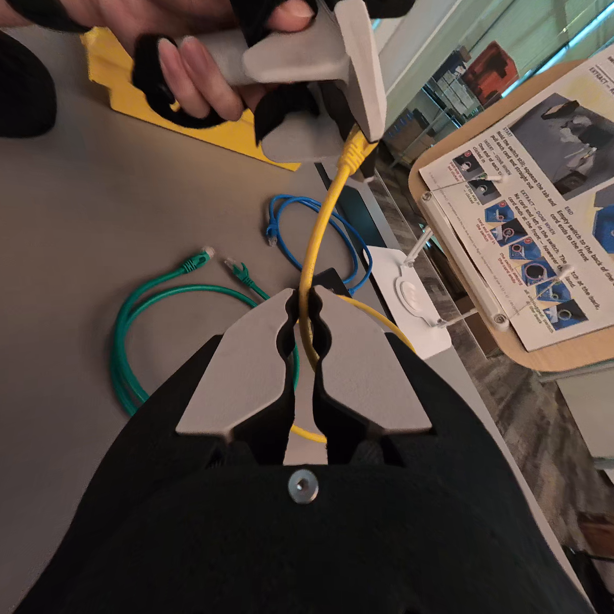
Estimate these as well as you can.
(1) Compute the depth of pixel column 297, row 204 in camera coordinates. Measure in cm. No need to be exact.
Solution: ~42 centimetres
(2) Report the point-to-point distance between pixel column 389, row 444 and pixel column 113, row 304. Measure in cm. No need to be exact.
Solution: ~23 centimetres
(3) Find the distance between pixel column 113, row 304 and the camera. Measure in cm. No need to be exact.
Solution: ~21 centimetres
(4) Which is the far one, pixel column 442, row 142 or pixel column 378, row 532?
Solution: Pixel column 442, row 142
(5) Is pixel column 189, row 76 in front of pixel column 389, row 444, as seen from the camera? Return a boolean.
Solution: False
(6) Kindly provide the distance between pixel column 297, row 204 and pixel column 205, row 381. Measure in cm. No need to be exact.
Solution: ~39 centimetres
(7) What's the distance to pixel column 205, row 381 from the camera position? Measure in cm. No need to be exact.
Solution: ~8 centimetres
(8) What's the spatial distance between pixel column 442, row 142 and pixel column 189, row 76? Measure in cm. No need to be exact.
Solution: ~37 centimetres
